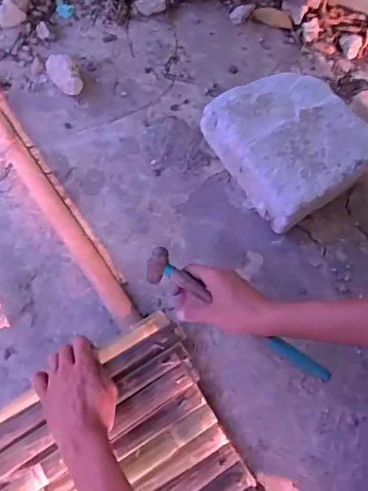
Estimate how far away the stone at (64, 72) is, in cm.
87.2
